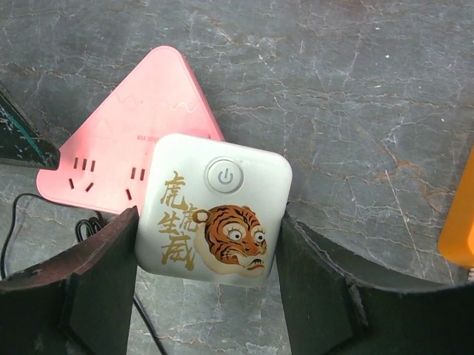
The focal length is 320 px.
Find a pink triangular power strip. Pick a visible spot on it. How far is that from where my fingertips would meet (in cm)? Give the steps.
Where the fingertips would meet: pixel (209, 214), depth ~ 15.0 cm
Pink triangular power strip: pixel (155, 106), depth ~ 20.8 cm
Forward = object depth - fingertip depth = 20.8 - 15.0 = 5.8 cm
Right of the fingertips ~ -3.5 cm
Down from the fingertips ~ -6.3 cm
Distance = sqrt(forward**2 + right**2 + down**2) = sqrt(5.8**2 + (-3.5)**2 + (-6.3)**2) = 9.3 cm
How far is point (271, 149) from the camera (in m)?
0.238
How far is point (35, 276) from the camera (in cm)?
7.2
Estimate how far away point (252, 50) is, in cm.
26.0
